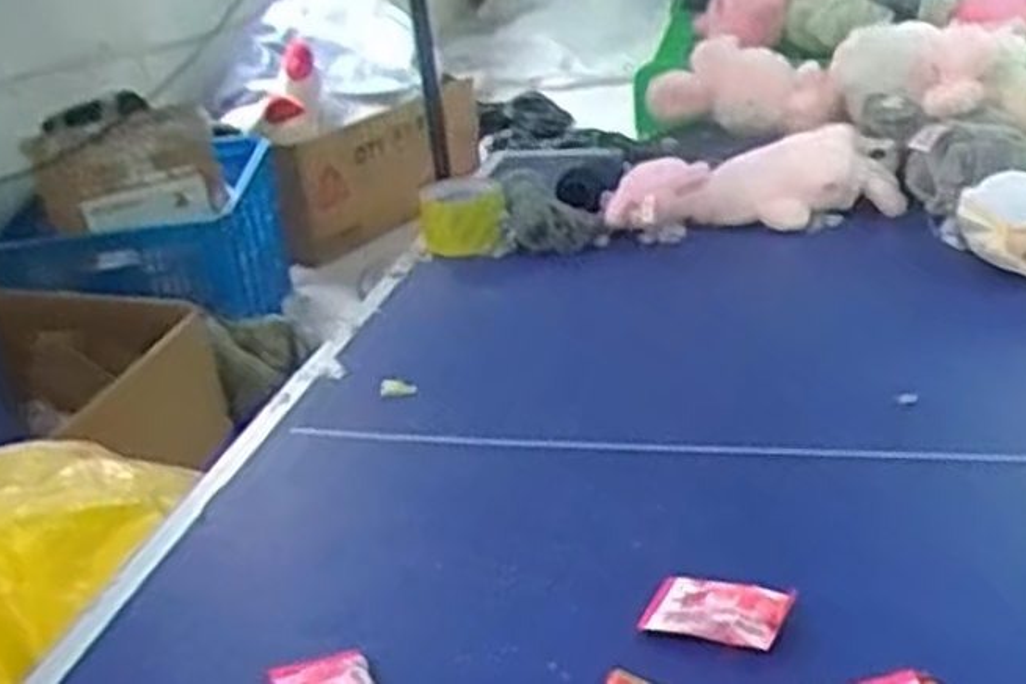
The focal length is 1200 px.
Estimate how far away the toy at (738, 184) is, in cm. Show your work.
Endpoints: (603, 208), (898, 165)
Real span ~ 32.0 cm
Span in pixels = sqrt((898 - 603)**2 + (208 - 165)**2) = 298 px
Distance from the camera = focal length * real span / span in pixels = 1200 * 32.0 / 298 = 128.9 cm
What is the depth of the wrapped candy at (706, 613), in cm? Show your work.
Endpoints: (651, 599), (783, 622)
Real span ~ 7.8 cm
Span in pixels = sqrt((783 - 651)**2 + (622 - 599)**2) = 134 px
Distance from the camera = focal length * real span / span in pixels = 1200 * 7.8 / 134 = 69.9 cm
